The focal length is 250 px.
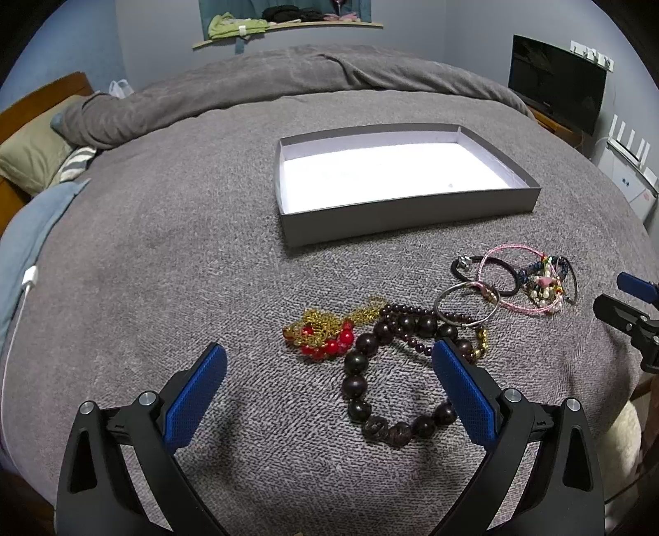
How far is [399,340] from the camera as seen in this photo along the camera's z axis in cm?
15.9

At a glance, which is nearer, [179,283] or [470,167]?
[179,283]

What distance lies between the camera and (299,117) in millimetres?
463

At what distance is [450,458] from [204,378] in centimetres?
13.6

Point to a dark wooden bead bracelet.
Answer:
(358, 386)

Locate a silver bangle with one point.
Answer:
[468,307]

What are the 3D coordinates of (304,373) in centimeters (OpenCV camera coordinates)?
(-1.5, 6.1, 14.4)

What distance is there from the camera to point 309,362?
0.491 feet

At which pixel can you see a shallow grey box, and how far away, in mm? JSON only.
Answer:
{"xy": [408, 217], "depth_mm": 209}

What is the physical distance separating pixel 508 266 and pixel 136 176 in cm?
61.4

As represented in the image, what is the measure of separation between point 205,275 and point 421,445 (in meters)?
0.209

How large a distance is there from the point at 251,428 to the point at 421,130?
0.415 m

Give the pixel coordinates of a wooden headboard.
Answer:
[37, 95]

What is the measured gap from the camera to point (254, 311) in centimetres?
17.7

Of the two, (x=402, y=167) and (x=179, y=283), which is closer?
(x=179, y=283)

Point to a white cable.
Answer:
(29, 280)

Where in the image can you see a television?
(556, 91)

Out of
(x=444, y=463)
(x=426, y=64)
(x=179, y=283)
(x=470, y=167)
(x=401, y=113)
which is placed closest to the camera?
(x=444, y=463)

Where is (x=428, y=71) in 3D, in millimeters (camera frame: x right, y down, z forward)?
(326, -659, 591)

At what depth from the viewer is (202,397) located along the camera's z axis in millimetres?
82

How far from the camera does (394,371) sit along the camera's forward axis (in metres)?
0.142

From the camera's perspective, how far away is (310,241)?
8.37 inches

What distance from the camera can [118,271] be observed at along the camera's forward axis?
0.723 ft
